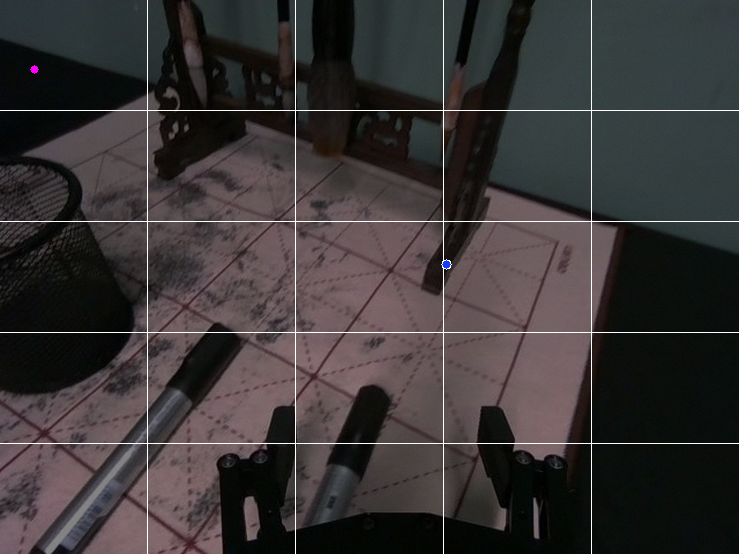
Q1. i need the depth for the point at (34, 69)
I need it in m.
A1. The camera is 0.527 m from the point at (34, 69).

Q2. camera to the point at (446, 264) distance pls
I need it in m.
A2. It's 0.305 m away.

